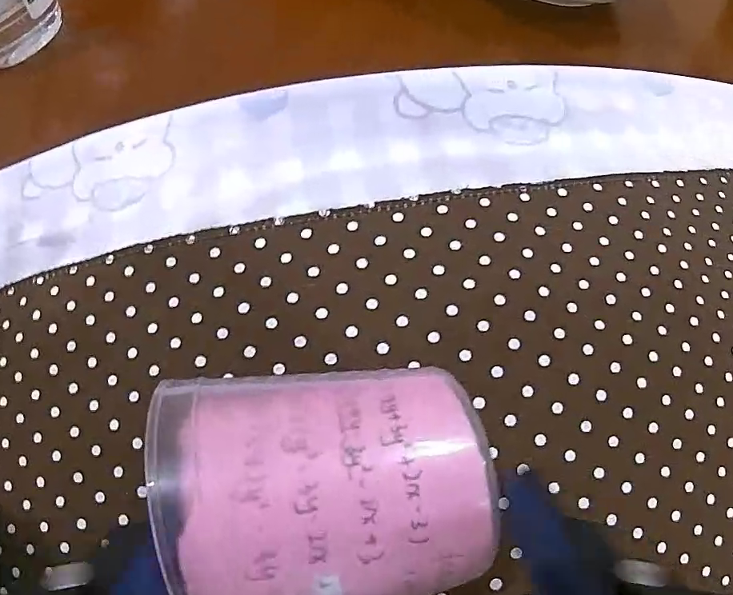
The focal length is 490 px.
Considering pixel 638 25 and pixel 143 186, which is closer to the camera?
pixel 143 186

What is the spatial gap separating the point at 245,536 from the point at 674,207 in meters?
0.211

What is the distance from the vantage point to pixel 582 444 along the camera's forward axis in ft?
0.475

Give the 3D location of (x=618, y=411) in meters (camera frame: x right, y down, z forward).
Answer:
(0.086, 0.037, 0.149)

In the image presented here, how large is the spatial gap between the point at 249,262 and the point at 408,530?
115mm

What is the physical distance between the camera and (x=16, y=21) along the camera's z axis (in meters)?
0.233

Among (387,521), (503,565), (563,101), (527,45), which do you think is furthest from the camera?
(527,45)

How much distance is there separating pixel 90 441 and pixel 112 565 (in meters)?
0.086

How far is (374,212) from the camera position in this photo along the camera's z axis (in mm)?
183

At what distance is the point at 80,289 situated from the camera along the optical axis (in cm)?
17.0

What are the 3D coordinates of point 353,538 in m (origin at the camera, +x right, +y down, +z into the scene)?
(-0.002, 0.046, 0.087)

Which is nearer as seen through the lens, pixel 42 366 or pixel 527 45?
pixel 42 366

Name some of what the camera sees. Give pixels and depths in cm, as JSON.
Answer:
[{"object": "dotted cloth", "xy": [673, 367], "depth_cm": 15.6}, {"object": "pink cup", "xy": [321, 507], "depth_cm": 8.7}]

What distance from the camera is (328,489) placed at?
89 millimetres

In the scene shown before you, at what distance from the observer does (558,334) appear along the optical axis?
16.2cm

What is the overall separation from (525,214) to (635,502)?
0.371 feet

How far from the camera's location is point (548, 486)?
14.0cm

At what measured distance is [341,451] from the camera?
9.4cm
